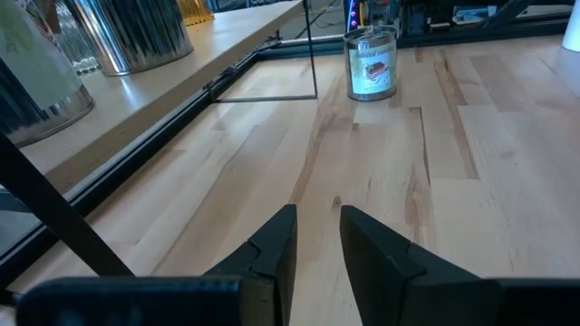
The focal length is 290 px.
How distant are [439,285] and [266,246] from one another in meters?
0.040

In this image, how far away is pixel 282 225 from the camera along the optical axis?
0.287ft

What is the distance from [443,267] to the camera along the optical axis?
62 millimetres

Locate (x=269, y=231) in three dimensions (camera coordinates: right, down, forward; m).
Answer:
(-0.007, 0.019, 0.083)

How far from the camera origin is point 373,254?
7.4 cm

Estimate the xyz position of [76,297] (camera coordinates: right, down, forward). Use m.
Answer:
(-0.027, 0.016, 0.036)

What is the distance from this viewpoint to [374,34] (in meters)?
0.401

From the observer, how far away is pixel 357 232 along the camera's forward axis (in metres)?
0.086

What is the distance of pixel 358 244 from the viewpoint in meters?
0.085

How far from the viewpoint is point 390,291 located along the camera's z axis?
2.58 inches

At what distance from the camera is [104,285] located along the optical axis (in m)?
0.036

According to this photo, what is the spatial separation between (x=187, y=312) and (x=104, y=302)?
10mm

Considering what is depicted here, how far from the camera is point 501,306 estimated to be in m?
0.036

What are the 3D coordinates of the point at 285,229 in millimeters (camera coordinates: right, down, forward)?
(-2, 18, 83)

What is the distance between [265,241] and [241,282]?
0.042 m
